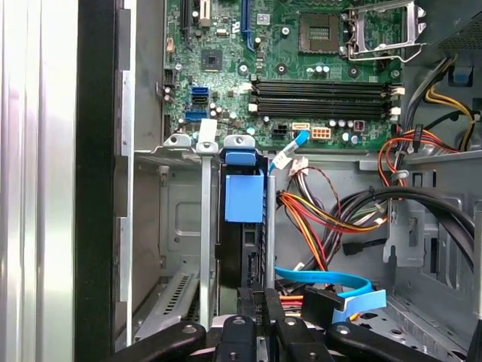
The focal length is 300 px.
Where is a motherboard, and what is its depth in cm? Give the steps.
Pixel: (263, 67)
Opposite edges: (164, 75), (400, 75)
Span in pixels = 400 - 164 = 236 px
True span: about 24.6 cm
Distance from the camera = focal length * true span / span in pixels = 300 * 24.6 / 236 = 31.3 cm
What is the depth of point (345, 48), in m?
0.311
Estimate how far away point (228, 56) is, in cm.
31.0
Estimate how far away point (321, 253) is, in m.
0.256
